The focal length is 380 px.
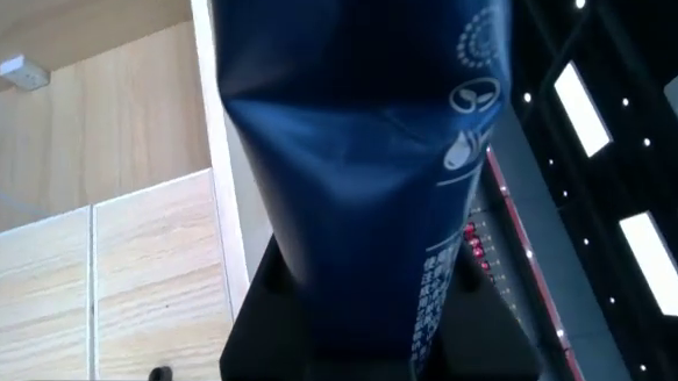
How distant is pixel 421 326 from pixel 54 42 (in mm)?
1358

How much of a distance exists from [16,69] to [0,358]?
1072mm

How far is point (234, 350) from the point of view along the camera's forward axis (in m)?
0.070

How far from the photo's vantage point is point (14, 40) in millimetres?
1024

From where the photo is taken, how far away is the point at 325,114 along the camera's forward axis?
0.163 ft

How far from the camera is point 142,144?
993 mm

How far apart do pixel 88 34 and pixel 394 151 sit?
131.4cm

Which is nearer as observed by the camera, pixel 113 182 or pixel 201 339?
pixel 201 339

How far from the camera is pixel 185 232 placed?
0.327 meters

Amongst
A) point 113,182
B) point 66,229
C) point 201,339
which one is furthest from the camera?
point 113,182

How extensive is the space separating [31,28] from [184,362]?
1.153 metres

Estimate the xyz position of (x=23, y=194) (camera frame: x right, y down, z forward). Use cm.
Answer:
(-85.9, 1.1, 102.3)

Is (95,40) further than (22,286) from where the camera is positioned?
Yes

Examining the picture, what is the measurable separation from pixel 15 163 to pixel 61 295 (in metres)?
1.009

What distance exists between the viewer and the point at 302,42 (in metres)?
0.046

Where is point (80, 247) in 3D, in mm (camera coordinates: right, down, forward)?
(-236, 53, 344)

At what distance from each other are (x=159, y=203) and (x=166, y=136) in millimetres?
723

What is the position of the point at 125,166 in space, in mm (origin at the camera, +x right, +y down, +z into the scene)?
(-554, -62, 979)

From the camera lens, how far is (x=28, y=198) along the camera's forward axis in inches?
40.04

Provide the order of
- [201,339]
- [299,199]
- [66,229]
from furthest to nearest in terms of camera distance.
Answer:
[66,229] > [201,339] > [299,199]

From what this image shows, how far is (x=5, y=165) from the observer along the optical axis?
3.521 ft

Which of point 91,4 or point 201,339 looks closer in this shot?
point 201,339

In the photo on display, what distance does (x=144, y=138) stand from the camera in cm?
99.7
